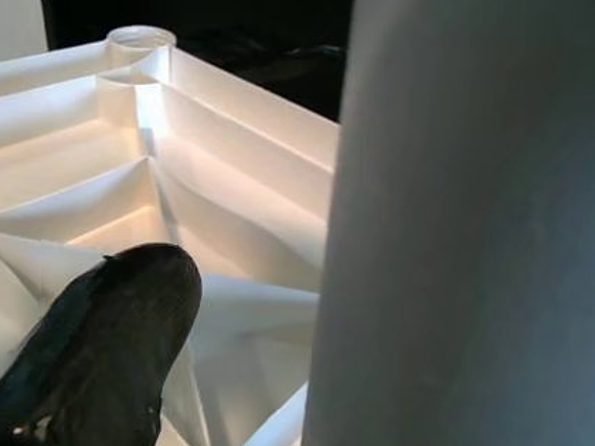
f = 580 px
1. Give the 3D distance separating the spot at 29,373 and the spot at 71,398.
About 0.2 inches, straight-line.
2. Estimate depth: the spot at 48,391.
2.5 inches from the camera.
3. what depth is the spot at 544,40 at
2.6 inches or so.
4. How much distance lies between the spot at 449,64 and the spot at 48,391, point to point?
I'd say 2.6 inches.
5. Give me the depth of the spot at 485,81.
It's roughly 2.8 inches from the lens.
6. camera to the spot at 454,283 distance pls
Roughly 1.8 inches.
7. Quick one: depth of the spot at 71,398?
Depth: 2.6 inches.
